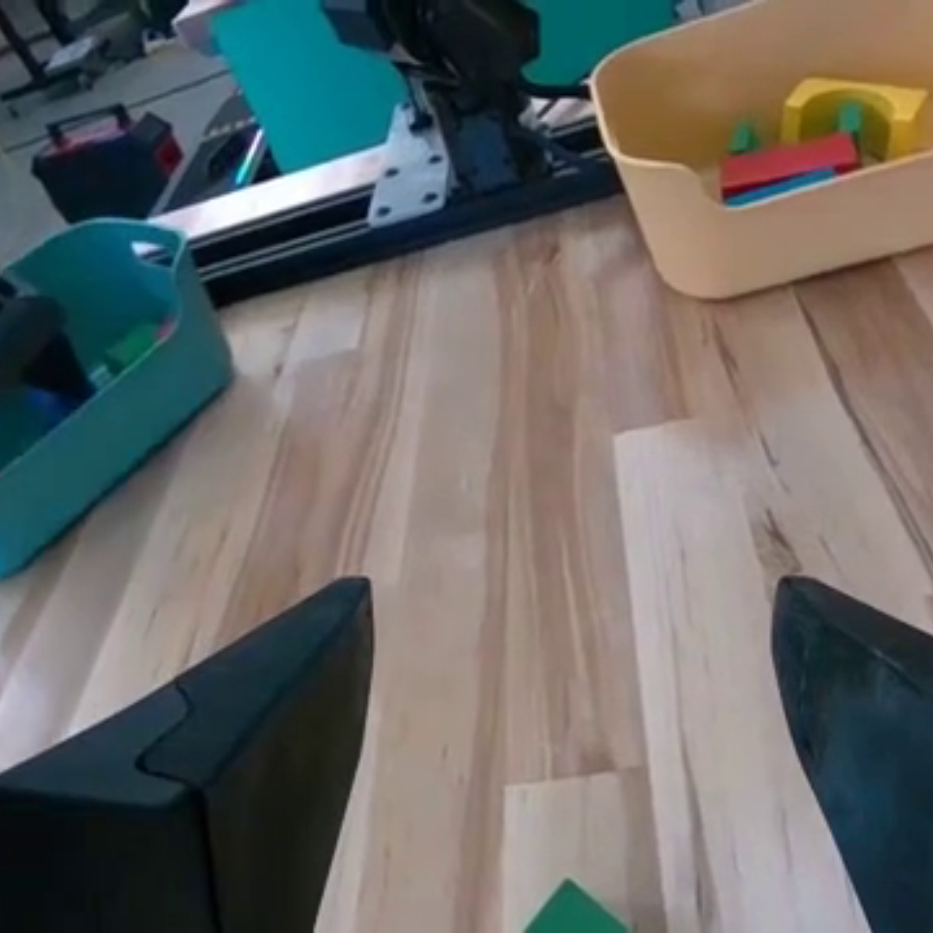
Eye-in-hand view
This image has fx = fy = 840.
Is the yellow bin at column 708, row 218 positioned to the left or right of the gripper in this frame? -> For the yellow bin at column 708, row 218, it's right.
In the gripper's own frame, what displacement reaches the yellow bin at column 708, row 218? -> You'd move 0.073 m right, 0.036 m up and 0.264 m forward.
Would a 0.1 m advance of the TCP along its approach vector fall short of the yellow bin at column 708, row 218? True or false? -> true
